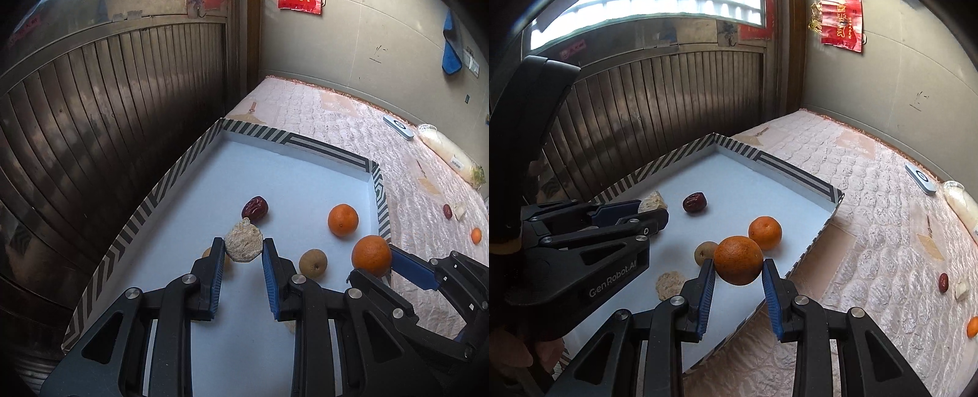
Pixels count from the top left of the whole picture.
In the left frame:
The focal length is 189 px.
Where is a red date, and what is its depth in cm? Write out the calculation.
Pixel: (255, 208)
Edges: (247, 202), (263, 218)
Span in the image = sqrt((263 - 247)^2 + (218 - 202)^2) = 23 px
Physical span ≈ 2.0 cm
Depth = focal length * physical span / span in the image = 189 * 2.0 / 23 = 16.4 cm
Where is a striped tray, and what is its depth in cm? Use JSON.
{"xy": [171, 180], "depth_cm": 18.1}
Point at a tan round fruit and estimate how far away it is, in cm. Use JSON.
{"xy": [313, 263], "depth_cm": 13.3}
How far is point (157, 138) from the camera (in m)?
0.32
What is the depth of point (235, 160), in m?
0.23
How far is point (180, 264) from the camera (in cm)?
15.3
